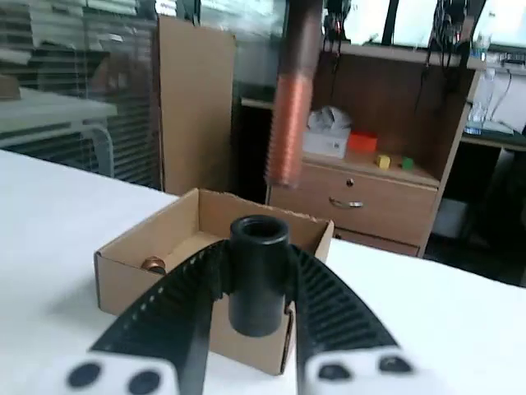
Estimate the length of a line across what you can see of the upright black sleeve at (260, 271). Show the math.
Actual size ≈ 4.3 cm
Edge pixels: (258, 337), (262, 215)
Size in the image = √((262 - 258)² + (337 - 215)²) = 122 px
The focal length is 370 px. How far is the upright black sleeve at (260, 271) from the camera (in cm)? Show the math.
Distance = focal length · actual size / size in the image = 370 · 4.3 / 122 = 13.0 cm
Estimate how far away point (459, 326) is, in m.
0.328
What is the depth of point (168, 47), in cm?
114.4
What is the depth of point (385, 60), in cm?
123.4
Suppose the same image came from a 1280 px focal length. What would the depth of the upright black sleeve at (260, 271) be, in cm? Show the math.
Distance = focal length · actual size / size in the image = 1280 · 4.3 / 122 = 45.1 cm
